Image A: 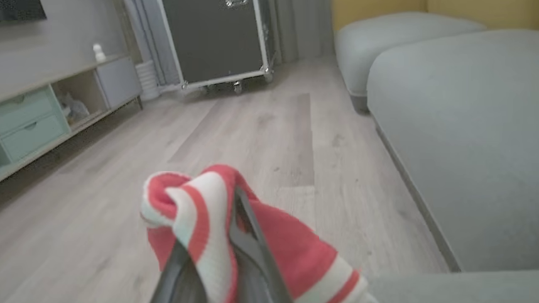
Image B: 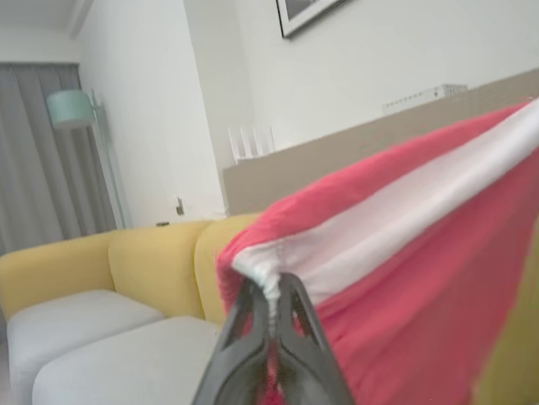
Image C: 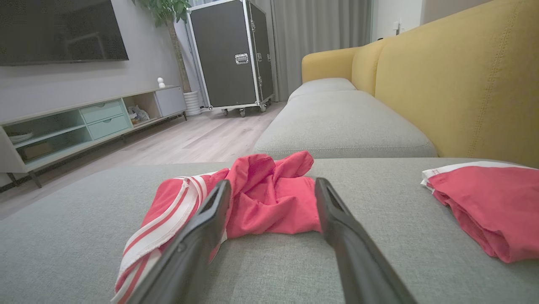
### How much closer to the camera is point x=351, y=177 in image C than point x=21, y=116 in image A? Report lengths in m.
1.11 meters.

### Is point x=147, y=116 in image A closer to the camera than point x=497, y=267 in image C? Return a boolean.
False

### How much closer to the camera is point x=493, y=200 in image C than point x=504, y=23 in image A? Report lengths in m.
1.28 meters.

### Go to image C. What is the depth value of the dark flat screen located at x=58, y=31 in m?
Approx. 1.74 meters.

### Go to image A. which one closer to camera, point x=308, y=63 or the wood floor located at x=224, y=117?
The wood floor located at x=224, y=117.

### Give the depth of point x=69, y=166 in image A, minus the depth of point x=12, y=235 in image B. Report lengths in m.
-1.30 meters.

